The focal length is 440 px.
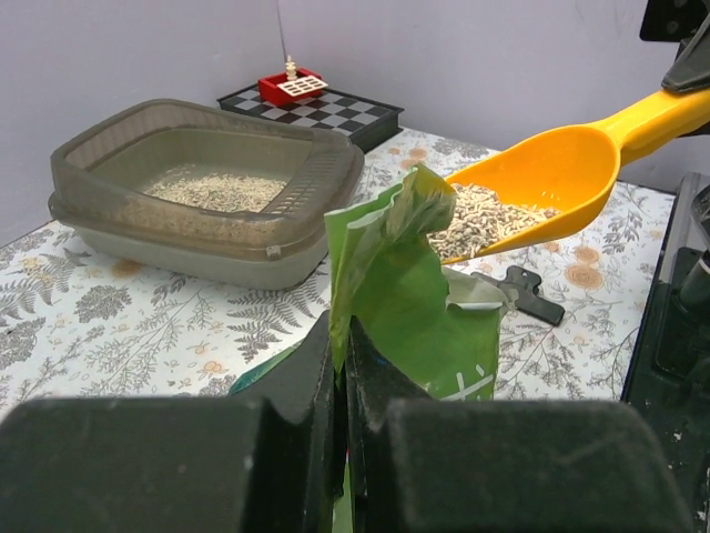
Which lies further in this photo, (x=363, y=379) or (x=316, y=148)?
(x=316, y=148)

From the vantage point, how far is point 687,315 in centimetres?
42.3

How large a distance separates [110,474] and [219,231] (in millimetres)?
417

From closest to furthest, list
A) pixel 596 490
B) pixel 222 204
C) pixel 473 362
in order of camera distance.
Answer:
pixel 596 490, pixel 473 362, pixel 222 204

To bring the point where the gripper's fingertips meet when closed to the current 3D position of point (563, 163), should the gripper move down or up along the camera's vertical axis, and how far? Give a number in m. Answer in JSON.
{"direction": "up", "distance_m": 0.077}

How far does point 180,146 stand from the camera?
673mm

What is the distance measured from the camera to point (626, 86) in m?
0.595

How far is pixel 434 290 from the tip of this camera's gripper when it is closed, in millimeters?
57

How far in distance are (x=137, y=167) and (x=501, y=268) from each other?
527mm

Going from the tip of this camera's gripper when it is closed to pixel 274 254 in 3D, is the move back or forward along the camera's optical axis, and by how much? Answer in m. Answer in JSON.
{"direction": "forward", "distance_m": 0.275}

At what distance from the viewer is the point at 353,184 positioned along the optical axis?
51.5 centimetres

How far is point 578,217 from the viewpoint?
21.9 centimetres

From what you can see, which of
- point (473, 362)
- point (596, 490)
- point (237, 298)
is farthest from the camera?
point (237, 298)

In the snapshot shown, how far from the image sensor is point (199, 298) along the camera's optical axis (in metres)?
0.483

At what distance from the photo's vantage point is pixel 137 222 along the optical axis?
45.7 centimetres

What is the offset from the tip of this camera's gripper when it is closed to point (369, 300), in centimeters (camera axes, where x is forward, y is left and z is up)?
(1.4, -1.0, 0.7)

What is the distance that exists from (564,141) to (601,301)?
0.282 metres

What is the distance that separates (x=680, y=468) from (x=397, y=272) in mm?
318

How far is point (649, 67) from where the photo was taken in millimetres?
570

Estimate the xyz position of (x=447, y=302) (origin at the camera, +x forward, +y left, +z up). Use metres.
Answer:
(0.198, -0.046, -0.015)

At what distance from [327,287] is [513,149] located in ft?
0.910

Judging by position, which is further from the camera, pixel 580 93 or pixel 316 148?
pixel 580 93

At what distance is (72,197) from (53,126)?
202 mm

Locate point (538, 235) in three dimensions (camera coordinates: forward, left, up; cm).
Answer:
(21.7, -9.6, 1.7)

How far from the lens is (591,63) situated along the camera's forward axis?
1.976ft

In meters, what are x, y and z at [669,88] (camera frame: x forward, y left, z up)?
(0.226, -0.170, 0.096)
